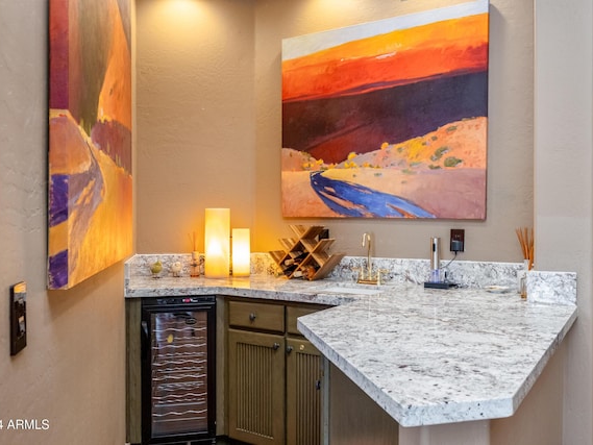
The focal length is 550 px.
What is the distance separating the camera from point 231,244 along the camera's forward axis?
11.8 ft

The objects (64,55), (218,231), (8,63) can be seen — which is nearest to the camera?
(8,63)

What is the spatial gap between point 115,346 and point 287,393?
903 mm

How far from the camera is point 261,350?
293 cm

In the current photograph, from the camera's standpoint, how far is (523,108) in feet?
9.29

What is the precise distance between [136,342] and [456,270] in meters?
1.79

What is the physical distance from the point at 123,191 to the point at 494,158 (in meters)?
1.90

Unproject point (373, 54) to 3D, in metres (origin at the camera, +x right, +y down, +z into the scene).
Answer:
(0.46, -1.01, 3.27)

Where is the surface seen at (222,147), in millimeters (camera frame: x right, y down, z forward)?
(-508, -515, 3761)

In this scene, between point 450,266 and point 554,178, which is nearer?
point 554,178

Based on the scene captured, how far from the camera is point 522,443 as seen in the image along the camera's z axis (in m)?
1.42

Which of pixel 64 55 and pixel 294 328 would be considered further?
pixel 294 328

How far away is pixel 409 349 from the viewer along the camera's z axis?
141 centimetres

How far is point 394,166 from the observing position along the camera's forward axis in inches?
125

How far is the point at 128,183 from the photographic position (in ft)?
8.94

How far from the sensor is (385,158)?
10.5ft

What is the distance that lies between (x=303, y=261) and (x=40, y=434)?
2.14m

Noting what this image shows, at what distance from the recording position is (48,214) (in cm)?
133

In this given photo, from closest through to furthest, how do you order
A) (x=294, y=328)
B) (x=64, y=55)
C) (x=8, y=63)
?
(x=8, y=63) → (x=64, y=55) → (x=294, y=328)

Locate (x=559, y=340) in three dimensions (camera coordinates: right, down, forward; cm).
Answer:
(79, 35, 162)

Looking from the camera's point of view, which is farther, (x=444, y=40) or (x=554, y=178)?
(x=444, y=40)

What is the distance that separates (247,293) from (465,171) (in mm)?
1358

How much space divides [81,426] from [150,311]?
124 cm
